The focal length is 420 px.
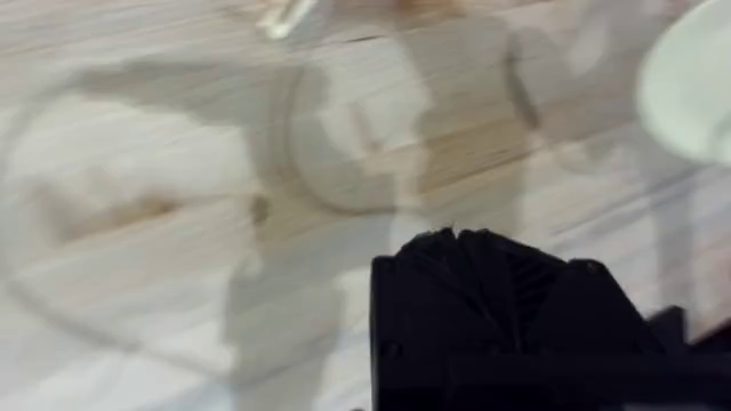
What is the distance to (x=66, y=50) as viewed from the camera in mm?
260

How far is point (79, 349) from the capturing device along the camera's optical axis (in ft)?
0.959

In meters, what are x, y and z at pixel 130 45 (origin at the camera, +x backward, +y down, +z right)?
(-0.272, -0.108, -0.151)

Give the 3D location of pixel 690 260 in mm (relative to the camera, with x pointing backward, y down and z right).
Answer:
(-520, 64, 411)

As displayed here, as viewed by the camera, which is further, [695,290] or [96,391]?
[695,290]

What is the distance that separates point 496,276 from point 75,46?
0.283 metres

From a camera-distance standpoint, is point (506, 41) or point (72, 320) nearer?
point (72, 320)

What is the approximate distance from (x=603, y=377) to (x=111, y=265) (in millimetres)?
301

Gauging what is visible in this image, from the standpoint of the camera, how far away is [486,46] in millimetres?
370

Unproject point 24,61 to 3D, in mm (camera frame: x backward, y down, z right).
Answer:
(-253, -91, -206)

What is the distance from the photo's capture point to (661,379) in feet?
0.338

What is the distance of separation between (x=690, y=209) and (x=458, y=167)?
1.112ft

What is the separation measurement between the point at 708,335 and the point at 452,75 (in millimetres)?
525

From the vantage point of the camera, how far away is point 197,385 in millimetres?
326

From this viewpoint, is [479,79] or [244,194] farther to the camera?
[479,79]

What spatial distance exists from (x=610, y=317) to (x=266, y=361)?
0.276 metres

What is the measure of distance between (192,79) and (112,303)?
0.550ft

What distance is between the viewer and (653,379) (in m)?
0.103

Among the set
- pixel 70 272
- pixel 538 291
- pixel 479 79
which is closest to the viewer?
pixel 538 291

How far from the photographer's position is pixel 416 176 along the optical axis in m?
0.365

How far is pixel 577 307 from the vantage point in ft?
0.464

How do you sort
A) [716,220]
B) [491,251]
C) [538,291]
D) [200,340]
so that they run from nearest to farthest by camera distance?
1. [538,291]
2. [491,251]
3. [200,340]
4. [716,220]

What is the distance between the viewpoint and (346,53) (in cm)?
32.5
